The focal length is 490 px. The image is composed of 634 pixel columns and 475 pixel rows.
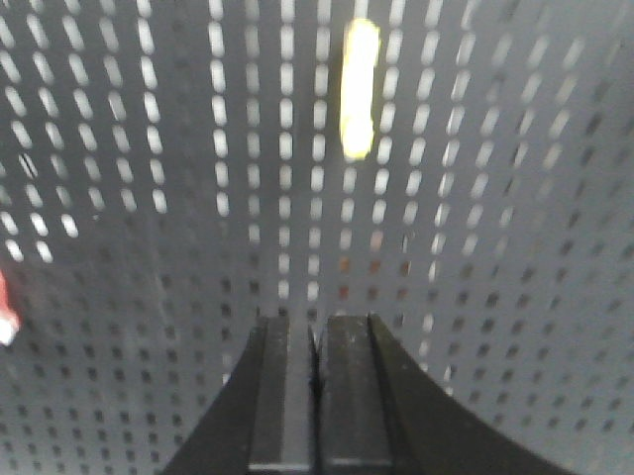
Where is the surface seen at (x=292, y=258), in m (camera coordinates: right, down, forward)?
(-0.013, 0.020, 0.260)

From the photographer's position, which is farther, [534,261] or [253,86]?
[534,261]

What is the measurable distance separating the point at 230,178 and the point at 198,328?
9.1cm

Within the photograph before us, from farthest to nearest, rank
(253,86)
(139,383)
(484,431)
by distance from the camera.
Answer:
(139,383) → (253,86) → (484,431)

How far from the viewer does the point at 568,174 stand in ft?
0.784

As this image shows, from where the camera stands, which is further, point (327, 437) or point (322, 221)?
point (322, 221)

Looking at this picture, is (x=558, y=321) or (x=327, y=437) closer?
(x=327, y=437)

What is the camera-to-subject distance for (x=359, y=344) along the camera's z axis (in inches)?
3.84

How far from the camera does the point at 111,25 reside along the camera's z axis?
22.0cm

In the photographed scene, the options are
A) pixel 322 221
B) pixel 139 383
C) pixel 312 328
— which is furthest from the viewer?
pixel 139 383

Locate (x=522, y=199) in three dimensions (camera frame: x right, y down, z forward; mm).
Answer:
(102, -11, 244)

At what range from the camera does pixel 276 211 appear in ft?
0.820

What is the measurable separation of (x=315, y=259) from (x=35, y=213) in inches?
5.77

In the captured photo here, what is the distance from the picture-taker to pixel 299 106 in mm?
231

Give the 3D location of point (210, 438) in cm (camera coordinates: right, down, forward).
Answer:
(-1.5, 3.1, 7.1)

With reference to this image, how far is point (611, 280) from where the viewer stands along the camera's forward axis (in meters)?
0.259

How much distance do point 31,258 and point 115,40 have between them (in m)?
0.127

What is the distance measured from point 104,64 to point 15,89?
0.046m

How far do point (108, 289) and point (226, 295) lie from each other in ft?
0.212

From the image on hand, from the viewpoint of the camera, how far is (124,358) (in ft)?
0.943

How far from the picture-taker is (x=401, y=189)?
0.799 feet

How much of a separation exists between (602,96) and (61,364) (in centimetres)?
32.0

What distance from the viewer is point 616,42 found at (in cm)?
21.7
